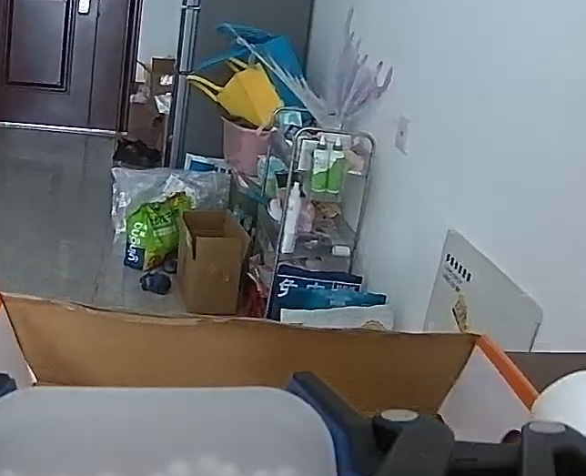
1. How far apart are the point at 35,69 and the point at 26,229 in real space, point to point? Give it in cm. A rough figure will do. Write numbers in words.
One hundred ninety-nine centimetres.
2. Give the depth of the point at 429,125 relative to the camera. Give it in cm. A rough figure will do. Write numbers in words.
One hundred sixty-eight centimetres.
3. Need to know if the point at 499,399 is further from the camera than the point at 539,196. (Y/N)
N.
